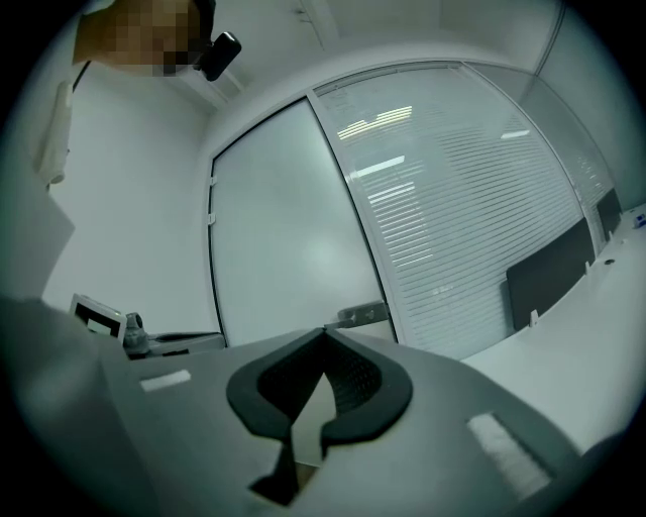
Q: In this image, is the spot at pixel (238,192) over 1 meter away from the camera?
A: no
